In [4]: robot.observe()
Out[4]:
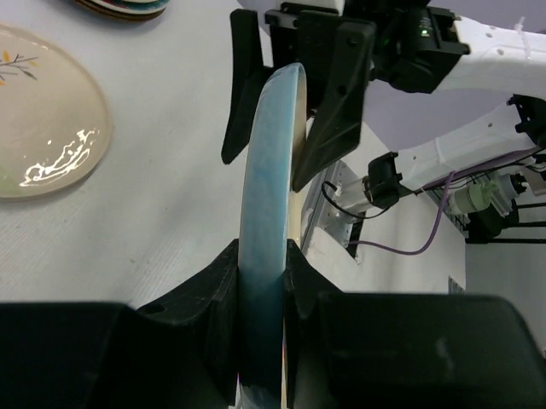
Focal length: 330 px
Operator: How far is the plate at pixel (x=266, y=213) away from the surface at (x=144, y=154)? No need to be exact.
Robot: 16 inches or so.
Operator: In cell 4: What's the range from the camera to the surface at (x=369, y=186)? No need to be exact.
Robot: Approximately 25 inches.
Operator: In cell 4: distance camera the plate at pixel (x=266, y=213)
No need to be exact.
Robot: Somewhere near 4 inches.
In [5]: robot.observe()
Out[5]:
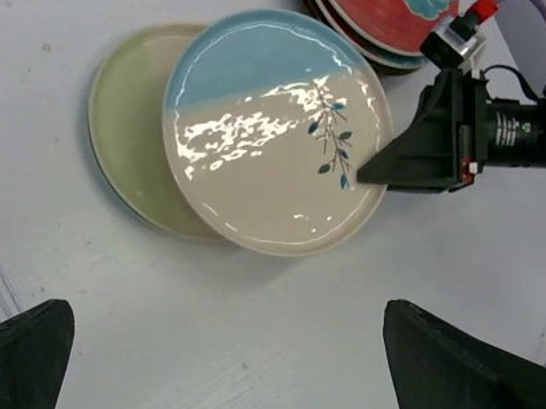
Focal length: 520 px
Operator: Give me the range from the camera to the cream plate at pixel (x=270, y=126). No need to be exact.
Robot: It's 18 inches away.
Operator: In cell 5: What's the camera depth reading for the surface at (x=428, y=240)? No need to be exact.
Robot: Roughly 24 inches from the viewpoint.
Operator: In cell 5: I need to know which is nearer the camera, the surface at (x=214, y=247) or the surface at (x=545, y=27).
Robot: The nearer one is the surface at (x=214, y=247).
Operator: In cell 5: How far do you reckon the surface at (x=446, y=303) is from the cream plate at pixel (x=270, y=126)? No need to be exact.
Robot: Around 12 inches.
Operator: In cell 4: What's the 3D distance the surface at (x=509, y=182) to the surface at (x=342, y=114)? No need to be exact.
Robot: Approximately 62 inches.
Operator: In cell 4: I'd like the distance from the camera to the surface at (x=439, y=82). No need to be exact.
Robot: Estimated at 14 inches.
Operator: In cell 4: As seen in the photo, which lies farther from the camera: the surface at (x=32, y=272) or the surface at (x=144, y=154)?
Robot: The surface at (x=144, y=154) is deeper.
